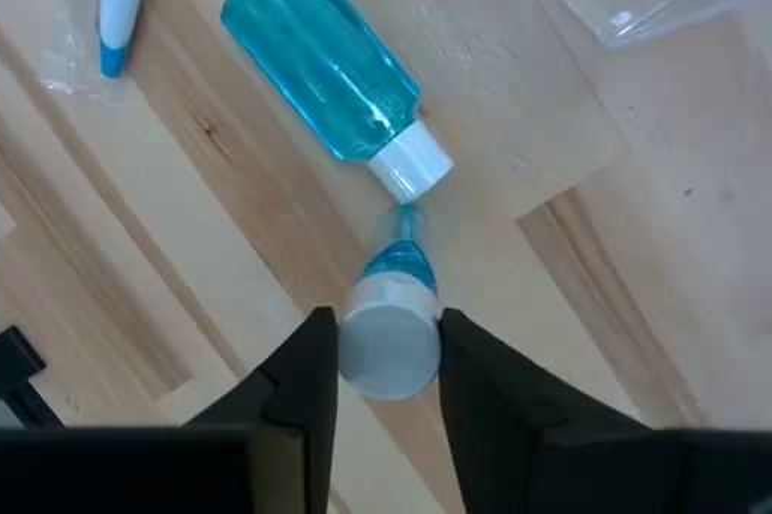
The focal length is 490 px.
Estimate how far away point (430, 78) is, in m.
0.166
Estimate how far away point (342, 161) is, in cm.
17.9
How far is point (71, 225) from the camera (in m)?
0.208
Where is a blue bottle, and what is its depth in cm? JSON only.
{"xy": [299, 27], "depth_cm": 15.4}
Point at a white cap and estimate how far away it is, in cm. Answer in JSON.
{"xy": [411, 162], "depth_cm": 15.8}
